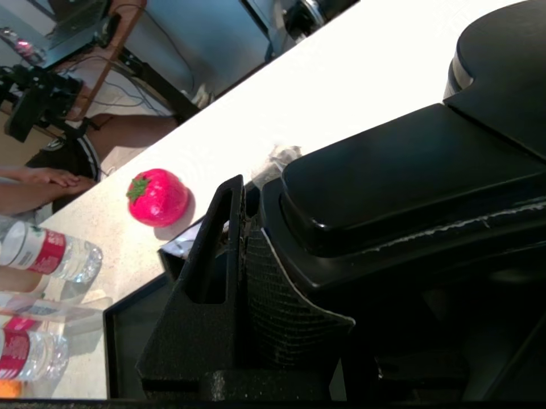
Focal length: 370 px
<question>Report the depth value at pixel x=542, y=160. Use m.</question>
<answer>~0.07 m.</answer>
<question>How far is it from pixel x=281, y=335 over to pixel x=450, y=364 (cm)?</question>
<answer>~3 cm.</answer>
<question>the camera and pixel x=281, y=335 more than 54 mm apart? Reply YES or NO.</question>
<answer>YES.</answer>
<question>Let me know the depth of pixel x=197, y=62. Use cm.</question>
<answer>~172 cm.</answer>
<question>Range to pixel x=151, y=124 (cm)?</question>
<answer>~144 cm.</answer>
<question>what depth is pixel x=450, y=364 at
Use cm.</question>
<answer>~8 cm.</answer>
